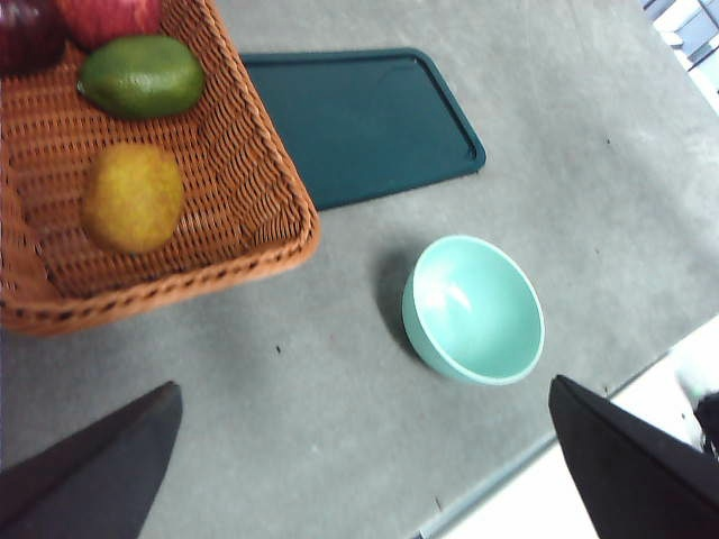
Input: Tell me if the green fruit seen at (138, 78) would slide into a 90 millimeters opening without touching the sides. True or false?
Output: True
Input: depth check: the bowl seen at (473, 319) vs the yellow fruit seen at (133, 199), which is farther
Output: The bowl.
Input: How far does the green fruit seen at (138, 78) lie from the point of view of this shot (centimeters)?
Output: Estimated at 34.5 centimeters.
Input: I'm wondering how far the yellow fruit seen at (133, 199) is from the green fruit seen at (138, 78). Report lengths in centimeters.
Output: It comes to 9.5 centimeters.
